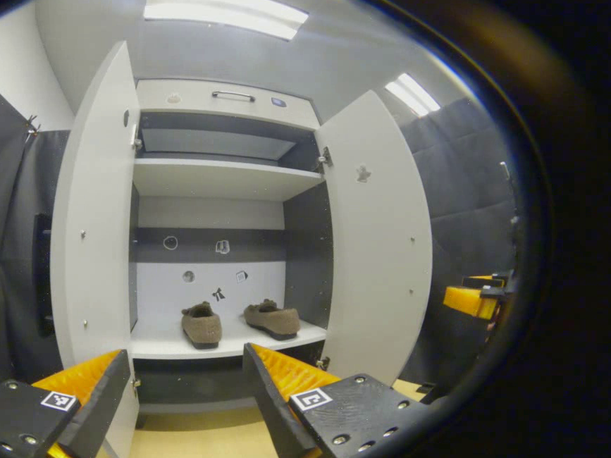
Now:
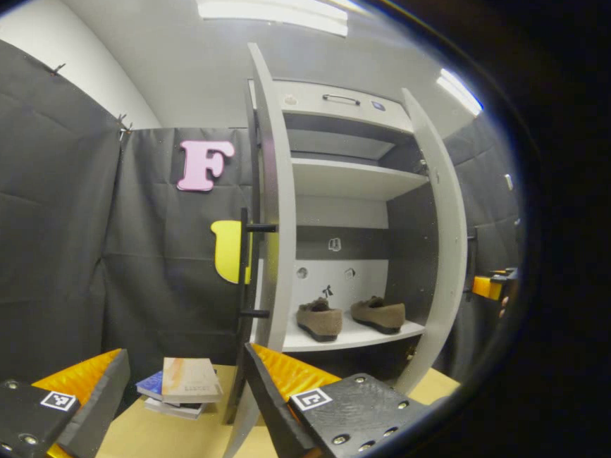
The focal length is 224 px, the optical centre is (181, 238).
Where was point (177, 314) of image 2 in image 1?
hidden
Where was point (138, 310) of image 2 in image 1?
[37, 318]
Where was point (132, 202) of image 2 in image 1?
[27, 206]
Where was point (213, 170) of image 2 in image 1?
hidden
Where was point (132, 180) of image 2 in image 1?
[29, 183]
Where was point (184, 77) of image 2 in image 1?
hidden
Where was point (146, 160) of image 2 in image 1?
[46, 162]
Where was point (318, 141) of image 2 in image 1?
[207, 141]
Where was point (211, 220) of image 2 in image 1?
hidden
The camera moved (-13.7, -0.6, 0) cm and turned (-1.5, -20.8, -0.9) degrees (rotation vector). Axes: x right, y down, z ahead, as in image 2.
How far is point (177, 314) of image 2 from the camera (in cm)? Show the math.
Match in image 1: hidden, so can't triangulate
Estimated depth ≈ 107.3 cm
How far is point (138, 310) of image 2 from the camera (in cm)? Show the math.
Match in image 1: (37, 318)
Lens distortion: too large to triangulate
Estimated depth ≈ 108.8 cm
